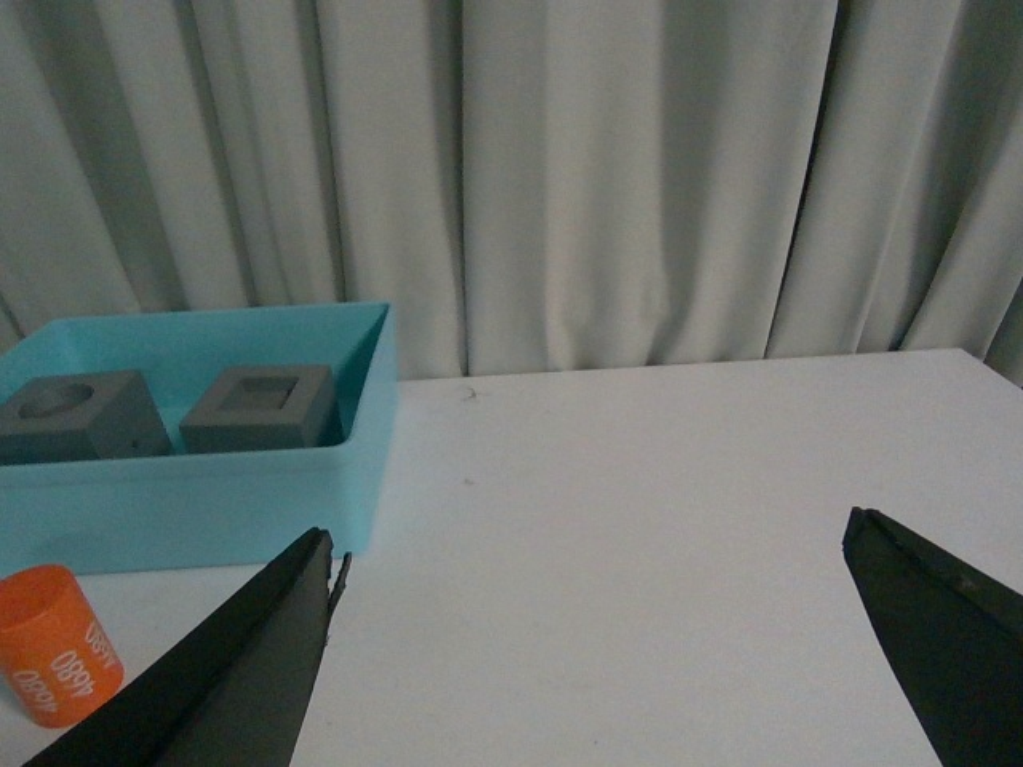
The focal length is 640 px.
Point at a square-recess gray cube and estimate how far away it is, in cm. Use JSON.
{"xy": [278, 406], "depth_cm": 49.0}
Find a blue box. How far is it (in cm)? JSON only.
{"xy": [72, 531], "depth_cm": 42.6}
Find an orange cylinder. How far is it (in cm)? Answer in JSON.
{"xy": [61, 667], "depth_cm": 33.7}
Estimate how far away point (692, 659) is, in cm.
38.5
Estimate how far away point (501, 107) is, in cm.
52.3
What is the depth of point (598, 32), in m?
0.51
